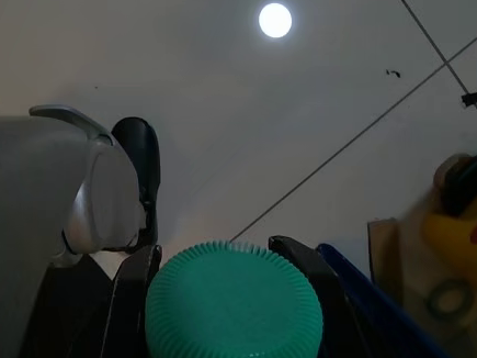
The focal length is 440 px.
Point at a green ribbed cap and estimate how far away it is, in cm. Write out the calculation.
Pixel: (231, 325)
Edge pixels: (144, 314), (316, 357)
Apparent size = sqrt((316 - 144)**2 + (357 - 314)**2) = 177 px
Physical size ~ 2.7 cm
Depth = focal length * physical size / apparent size = 440 * 2.7 / 177 = 6.7 cm
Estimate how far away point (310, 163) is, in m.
0.663
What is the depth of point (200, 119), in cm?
64.9
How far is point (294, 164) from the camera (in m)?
0.662
